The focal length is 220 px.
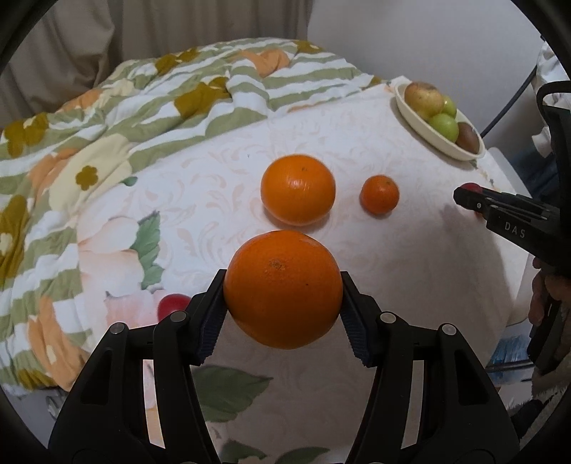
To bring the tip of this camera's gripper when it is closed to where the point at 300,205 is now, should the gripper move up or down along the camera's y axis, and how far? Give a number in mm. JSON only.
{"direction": "up", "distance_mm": 44}

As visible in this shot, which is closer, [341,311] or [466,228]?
[341,311]

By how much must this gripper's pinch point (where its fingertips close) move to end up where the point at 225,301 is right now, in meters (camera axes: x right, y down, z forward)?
(-0.027, 0.004, -0.036)

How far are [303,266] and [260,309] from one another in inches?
0.94

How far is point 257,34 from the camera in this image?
1.017 meters

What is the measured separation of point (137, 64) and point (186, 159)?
0.957 meters

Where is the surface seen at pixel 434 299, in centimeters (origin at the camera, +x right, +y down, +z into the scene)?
(14.2, 7.7, 16.1)

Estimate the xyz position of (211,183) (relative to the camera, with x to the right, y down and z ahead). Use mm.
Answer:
(-69, -33, 199)

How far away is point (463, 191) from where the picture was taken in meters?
0.167

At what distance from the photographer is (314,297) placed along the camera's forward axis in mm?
82

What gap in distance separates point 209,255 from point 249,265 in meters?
0.091

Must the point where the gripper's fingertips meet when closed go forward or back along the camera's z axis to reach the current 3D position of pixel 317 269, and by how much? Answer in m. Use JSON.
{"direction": "back", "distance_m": 0.042}

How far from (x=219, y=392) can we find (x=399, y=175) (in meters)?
0.276

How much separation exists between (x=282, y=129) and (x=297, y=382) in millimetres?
252

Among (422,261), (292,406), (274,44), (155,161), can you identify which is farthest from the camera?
(274,44)

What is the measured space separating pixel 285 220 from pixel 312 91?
620 millimetres

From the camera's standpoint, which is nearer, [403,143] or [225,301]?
[225,301]

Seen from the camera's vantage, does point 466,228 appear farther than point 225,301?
Yes

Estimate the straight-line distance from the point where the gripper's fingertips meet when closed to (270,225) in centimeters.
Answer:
6.2

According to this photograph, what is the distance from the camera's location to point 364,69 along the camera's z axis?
894 millimetres

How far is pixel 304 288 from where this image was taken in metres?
0.082

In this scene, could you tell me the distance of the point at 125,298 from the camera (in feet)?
0.452

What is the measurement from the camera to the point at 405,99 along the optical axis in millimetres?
289

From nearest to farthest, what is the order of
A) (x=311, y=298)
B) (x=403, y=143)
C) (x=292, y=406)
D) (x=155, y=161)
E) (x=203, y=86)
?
1. (x=311, y=298)
2. (x=292, y=406)
3. (x=403, y=143)
4. (x=155, y=161)
5. (x=203, y=86)

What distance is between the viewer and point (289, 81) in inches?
26.32

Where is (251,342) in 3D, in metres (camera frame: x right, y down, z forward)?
(-0.023, 0.088, 0.138)

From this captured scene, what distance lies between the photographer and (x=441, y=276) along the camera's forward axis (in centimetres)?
17.3
